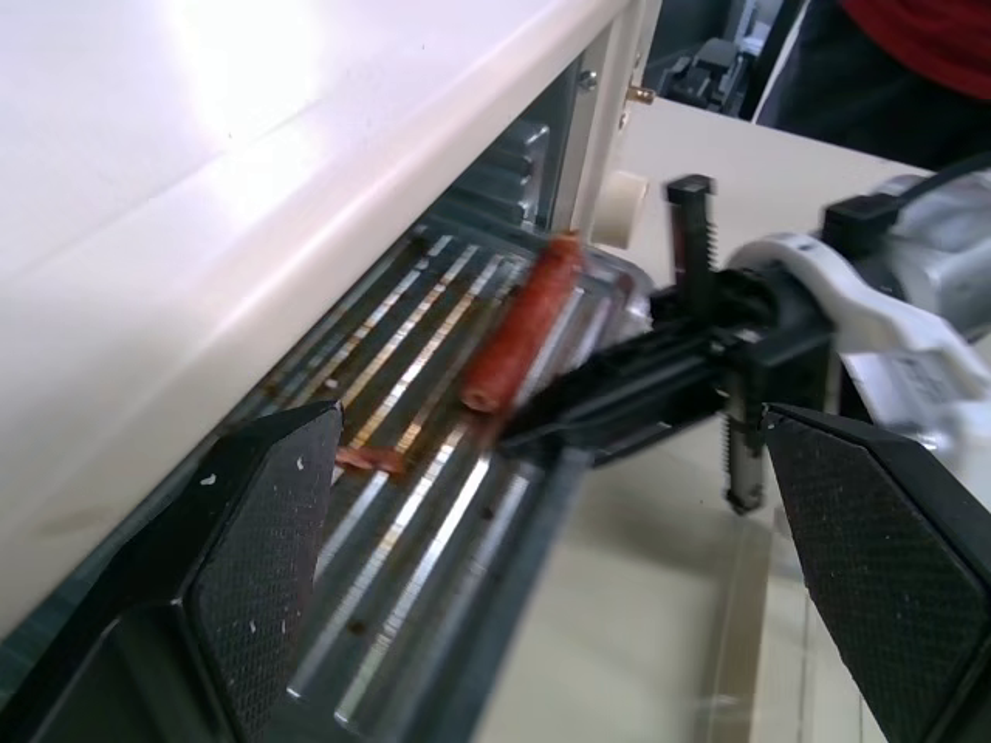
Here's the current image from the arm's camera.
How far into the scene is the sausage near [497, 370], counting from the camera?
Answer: 19.6 cm
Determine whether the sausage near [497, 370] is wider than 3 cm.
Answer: No
